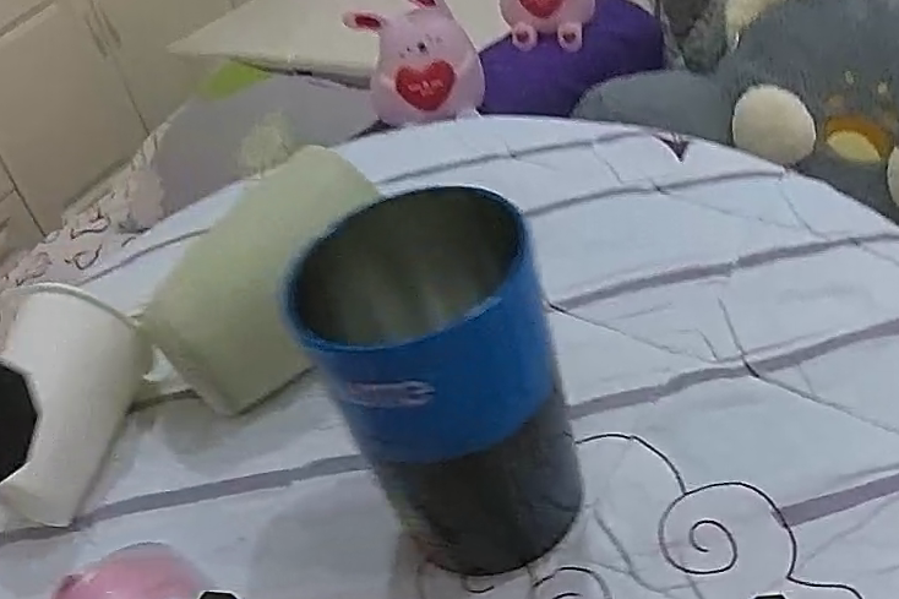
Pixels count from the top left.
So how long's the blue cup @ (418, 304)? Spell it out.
One hundred nineteen millimetres
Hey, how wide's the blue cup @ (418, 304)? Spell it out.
Fifty-six millimetres
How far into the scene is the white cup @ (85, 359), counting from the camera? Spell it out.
Two hundred eighty-three millimetres
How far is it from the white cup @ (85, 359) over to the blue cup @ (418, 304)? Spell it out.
One hundred sixty millimetres
